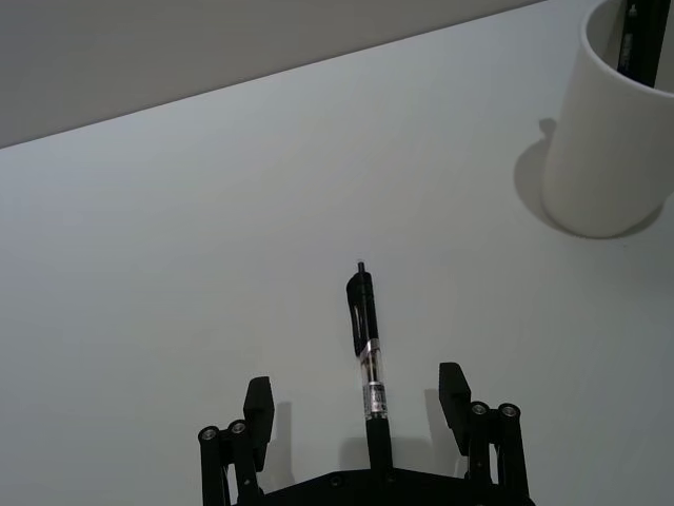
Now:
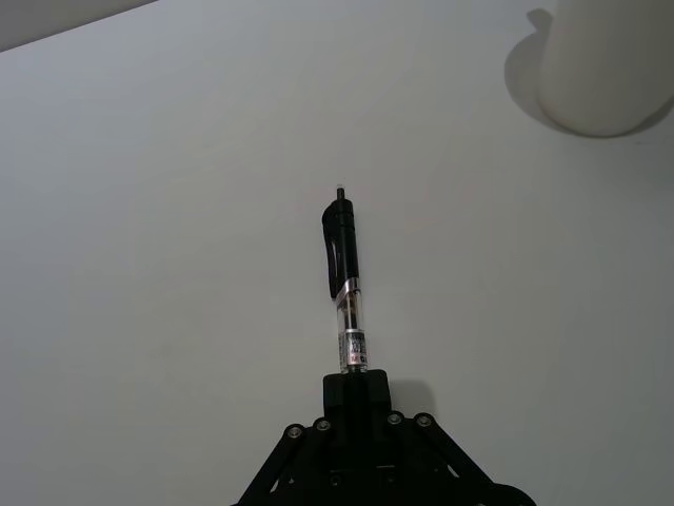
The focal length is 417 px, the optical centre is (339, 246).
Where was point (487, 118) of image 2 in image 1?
[496, 214]
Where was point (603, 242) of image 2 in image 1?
[590, 333]
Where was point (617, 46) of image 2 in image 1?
[599, 175]
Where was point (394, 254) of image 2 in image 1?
[407, 327]
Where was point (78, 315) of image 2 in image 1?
[145, 355]
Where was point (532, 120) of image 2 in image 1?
[535, 219]
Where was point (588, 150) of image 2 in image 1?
[582, 249]
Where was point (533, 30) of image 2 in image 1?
[542, 136]
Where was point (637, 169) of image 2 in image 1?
[625, 269]
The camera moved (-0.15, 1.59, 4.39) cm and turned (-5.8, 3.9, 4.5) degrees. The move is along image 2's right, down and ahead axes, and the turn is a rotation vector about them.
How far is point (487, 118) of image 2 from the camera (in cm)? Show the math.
In image 1: (496, 214)
Lens distortion: small
With the camera's turn undone = (496, 214) rotated by (5.8, -3.9, -4.5) degrees = (462, 161)
Shift in y = 161 − 118 = 43 px
Pixels from centre = 161 − 246 = -85 px
Depth = (focal length × move down − pixels from centre × move ahead) ÷ shift = (417 × 1.59 − (-85) × 4.39) ÷ 43 = (663.03 − (-373.15)) ÷ 43 = 1036.18 ÷ 43 = 24.1 cm
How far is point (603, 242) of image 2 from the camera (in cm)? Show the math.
In image 1: (590, 333)
Lens distortion: small
With the camera's turn undone = (590, 333) rotated by (5.8, -3.9, -4.5) degrees = (554, 270)
Shift in x = 554 − 603 = -49 px
Pixels from centre = 554 − 339 = 215 px
Depth = (focal length × move right − pixels from centre × move ahead) ÷ shift = (417 × (-0.15) − 215 × 4.39) ÷ (-49) = (-62.55 − 943.85) ÷ (-49) = -1006.4 ÷ (-49) = 20.5 cm
